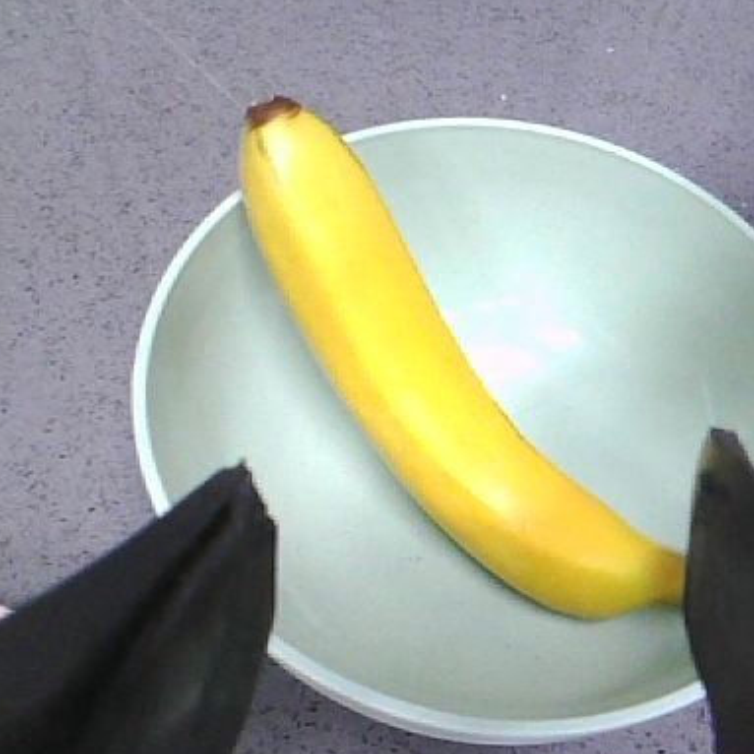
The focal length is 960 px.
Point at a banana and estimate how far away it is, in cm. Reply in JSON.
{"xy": [335, 251], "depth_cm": 27.6}
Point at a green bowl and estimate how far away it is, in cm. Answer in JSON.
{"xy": [625, 314], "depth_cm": 34.6}
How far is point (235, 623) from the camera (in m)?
0.10
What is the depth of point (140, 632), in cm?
8.1
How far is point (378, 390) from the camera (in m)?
0.29
